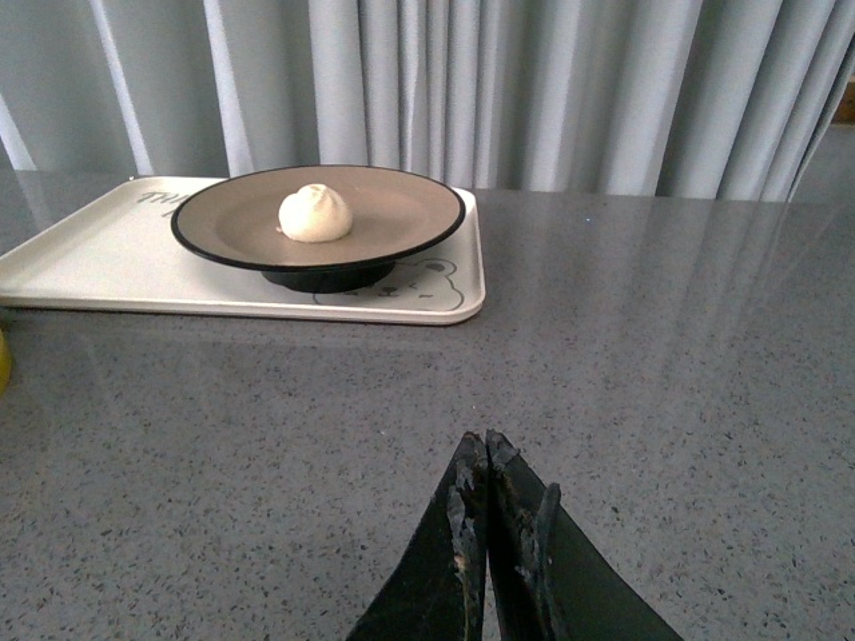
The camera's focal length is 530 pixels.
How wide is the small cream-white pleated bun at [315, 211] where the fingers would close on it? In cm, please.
Probably around 5.9 centimeters.

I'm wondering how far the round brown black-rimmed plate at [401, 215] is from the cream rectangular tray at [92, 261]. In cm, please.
I get 27.0 centimeters.

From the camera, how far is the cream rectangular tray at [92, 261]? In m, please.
Its depth is about 0.456 meters.

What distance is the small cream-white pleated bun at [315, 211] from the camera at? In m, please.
The small cream-white pleated bun at [315, 211] sits about 0.418 meters away.

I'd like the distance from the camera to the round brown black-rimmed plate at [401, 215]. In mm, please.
Somewhere near 475 millimeters.

